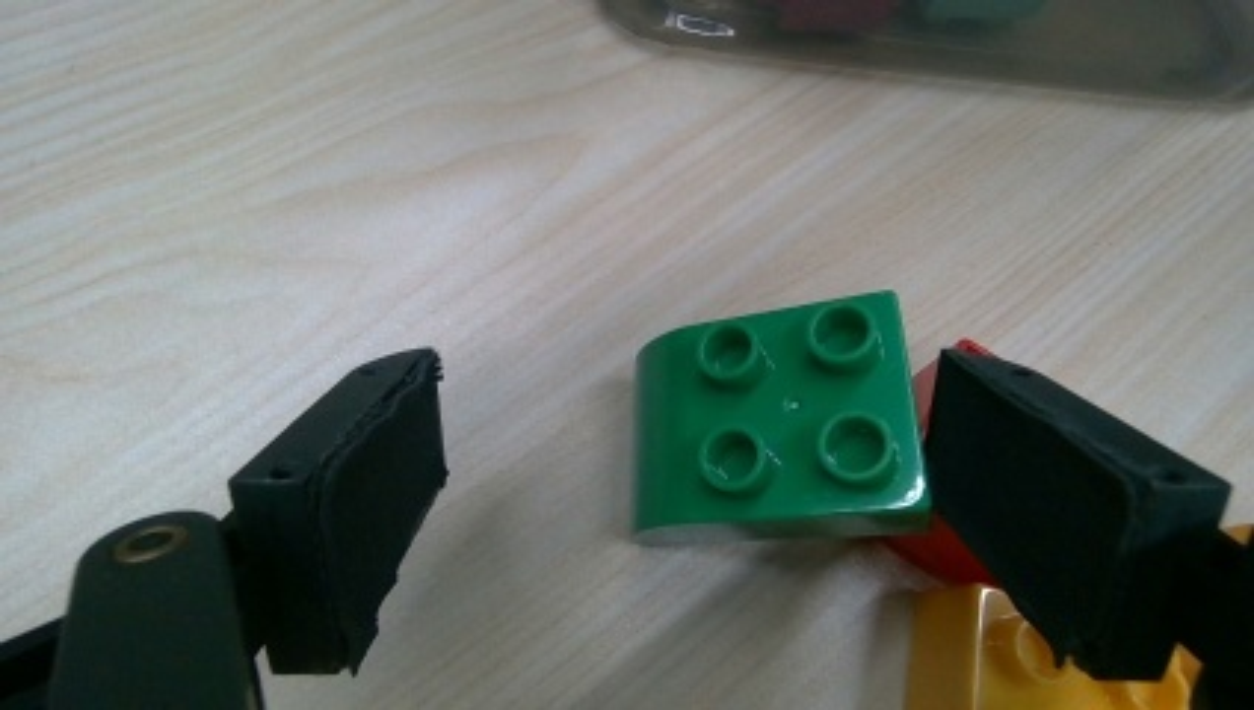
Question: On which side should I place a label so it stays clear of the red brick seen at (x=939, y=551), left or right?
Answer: left

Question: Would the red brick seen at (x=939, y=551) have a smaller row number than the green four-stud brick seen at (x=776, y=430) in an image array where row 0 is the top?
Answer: no

